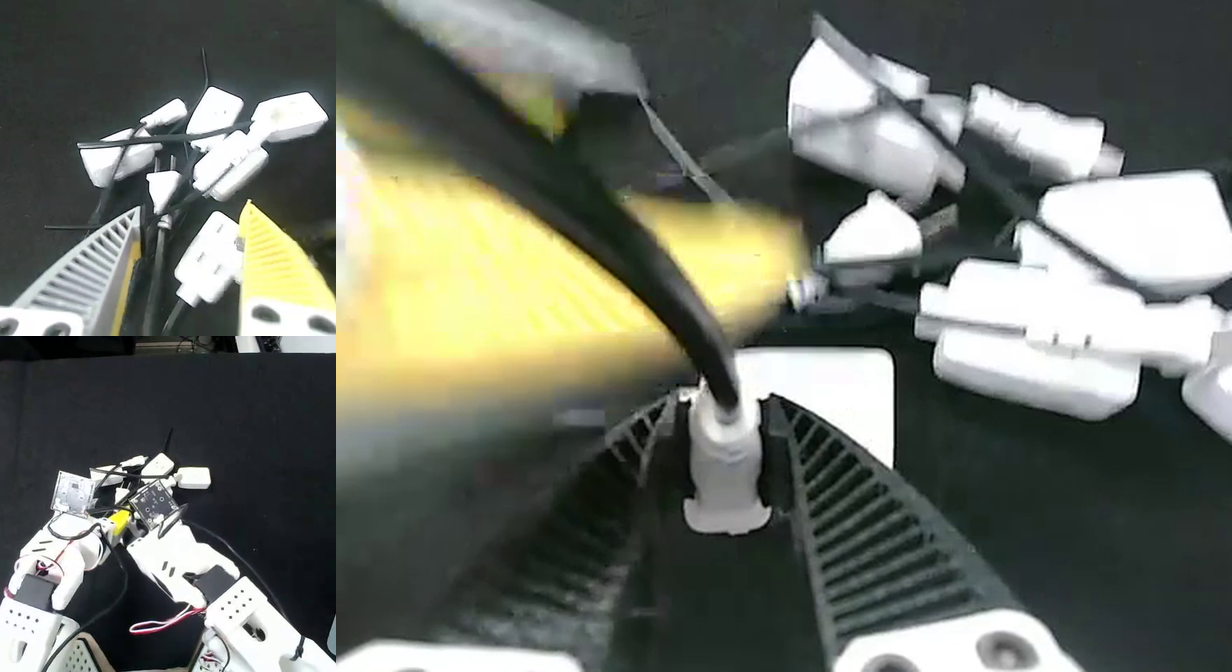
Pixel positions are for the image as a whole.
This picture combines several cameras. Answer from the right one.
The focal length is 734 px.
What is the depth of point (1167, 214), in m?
0.20
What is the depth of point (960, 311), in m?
0.19
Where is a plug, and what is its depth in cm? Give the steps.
Pixel: (722, 462)
Opposite edges: (688, 457), (762, 461)
Size in the image = sqrt((762 - 688)**2 + (461 - 457)**2) = 74 px
Real size ~ 1.2 cm
Distance from the camera = focal length * real size / size in the image = 734 * 1.2 / 74 = 11.9 cm
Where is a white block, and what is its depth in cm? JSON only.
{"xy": [828, 388], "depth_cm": 19.3}
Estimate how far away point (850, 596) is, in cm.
8.7
